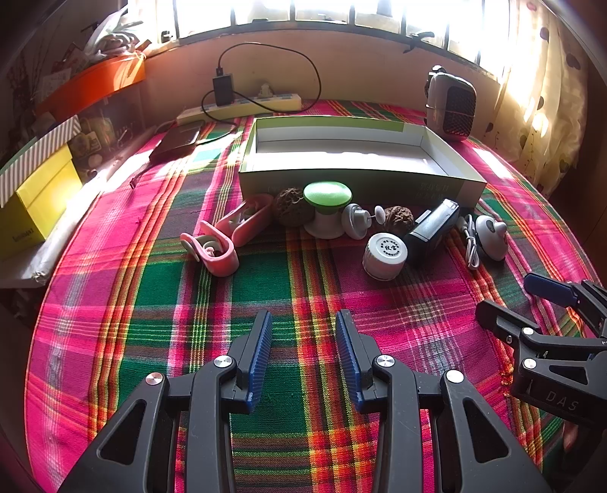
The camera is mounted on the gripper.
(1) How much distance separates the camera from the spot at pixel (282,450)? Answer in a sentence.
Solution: The spot at pixel (282,450) is at a depth of 83 mm.
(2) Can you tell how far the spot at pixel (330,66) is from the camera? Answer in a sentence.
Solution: Judging by eye, the spot at pixel (330,66) is 422 mm from the camera.
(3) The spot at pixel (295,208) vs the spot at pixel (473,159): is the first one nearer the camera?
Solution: yes
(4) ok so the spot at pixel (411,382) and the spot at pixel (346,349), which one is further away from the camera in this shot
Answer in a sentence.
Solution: Of the spot at pixel (411,382) and the spot at pixel (346,349), the one farther from the camera is the spot at pixel (346,349).
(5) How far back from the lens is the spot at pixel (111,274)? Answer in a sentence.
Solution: Along the camera's viewing axis, the spot at pixel (111,274) is 147 mm out.
